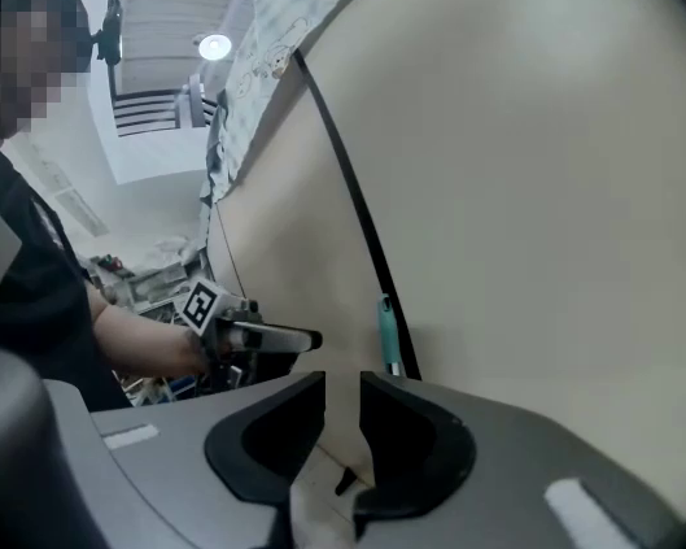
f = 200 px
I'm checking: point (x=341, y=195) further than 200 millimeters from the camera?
yes

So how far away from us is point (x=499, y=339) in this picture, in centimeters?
16.0 centimeters

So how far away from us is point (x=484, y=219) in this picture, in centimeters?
14.6 centimeters

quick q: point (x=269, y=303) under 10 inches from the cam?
no

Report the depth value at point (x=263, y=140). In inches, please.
15.2 inches

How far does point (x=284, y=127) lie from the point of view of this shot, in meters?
0.316 meters

